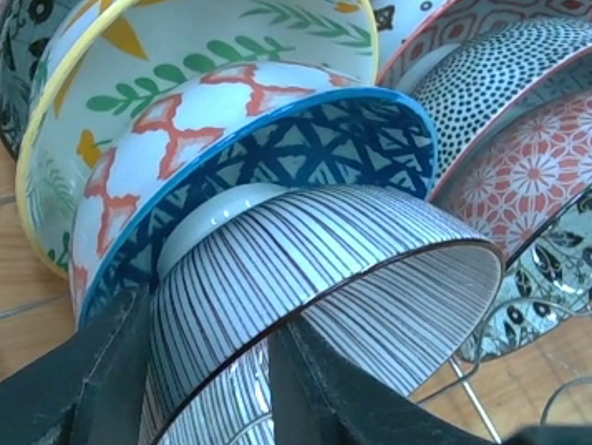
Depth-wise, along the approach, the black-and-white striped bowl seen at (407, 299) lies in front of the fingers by 30 mm.
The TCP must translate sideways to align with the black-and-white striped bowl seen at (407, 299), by 60 mm to the right.
